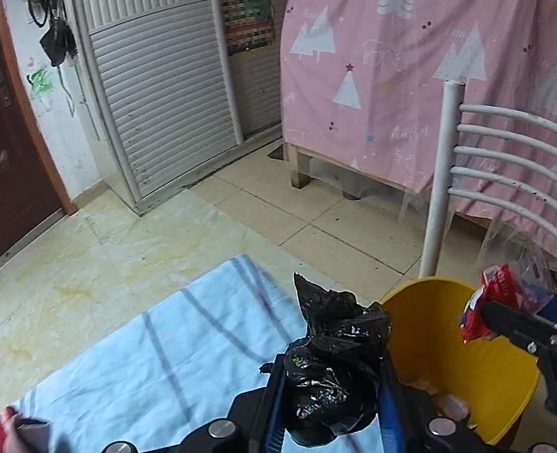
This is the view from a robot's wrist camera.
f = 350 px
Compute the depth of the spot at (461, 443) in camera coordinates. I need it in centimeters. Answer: Roughly 5.9 centimeters from the viewpoint.
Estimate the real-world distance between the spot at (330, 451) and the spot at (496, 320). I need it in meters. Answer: They're about 0.129 meters apart.
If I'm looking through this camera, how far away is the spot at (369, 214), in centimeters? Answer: 156.0 centimeters, roughly.
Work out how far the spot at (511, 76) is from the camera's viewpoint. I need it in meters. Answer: It's roughly 0.840 meters from the lens.
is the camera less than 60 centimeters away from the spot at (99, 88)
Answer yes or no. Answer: no
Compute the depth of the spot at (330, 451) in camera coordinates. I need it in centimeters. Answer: It's about 18.0 centimeters away.
